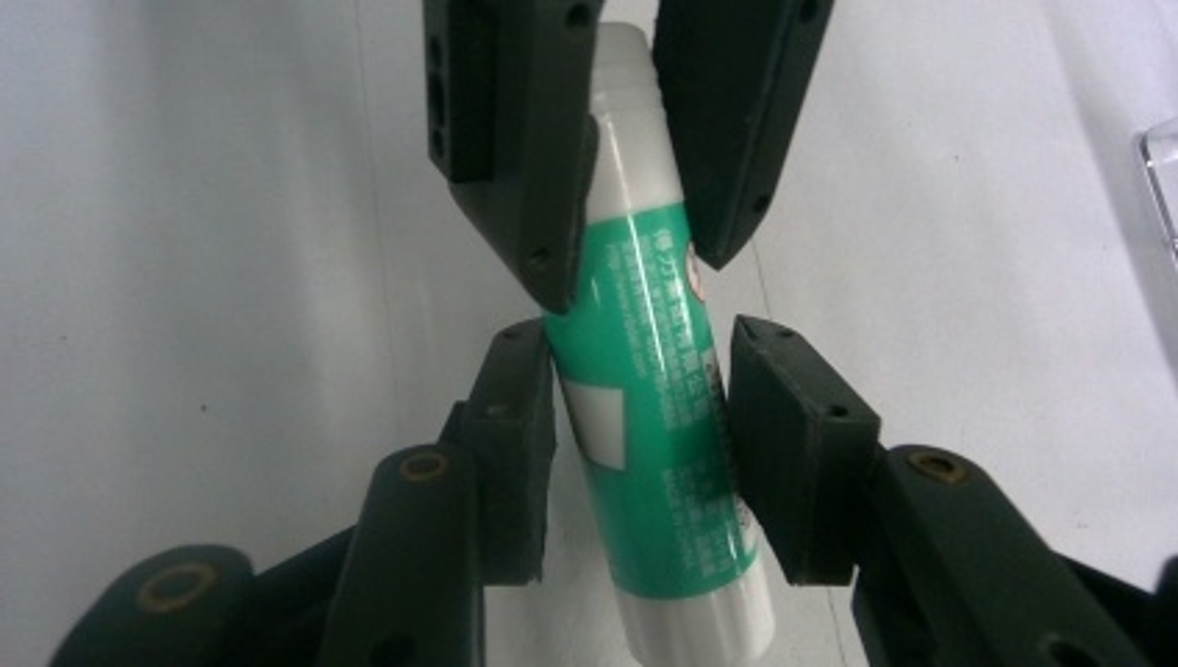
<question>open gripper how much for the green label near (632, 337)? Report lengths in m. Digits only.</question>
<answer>0.02</answer>
